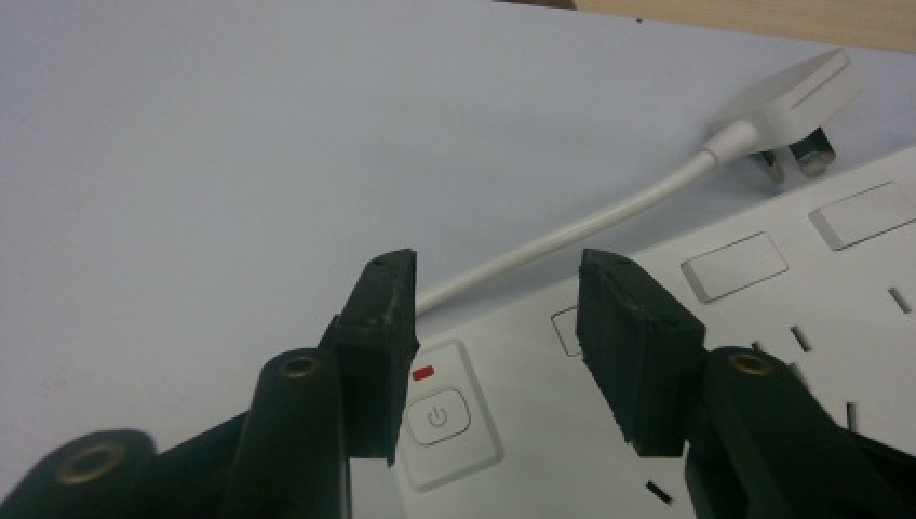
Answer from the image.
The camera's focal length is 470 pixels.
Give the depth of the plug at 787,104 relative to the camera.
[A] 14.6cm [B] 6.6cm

[A] 14.6cm

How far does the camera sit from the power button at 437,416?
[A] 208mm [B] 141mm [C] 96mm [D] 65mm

[B] 141mm

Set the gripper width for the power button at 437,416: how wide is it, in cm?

1.7cm

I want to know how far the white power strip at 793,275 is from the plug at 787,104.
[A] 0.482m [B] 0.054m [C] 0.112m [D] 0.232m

[B] 0.054m

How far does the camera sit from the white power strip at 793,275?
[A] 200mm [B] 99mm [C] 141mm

[C] 141mm

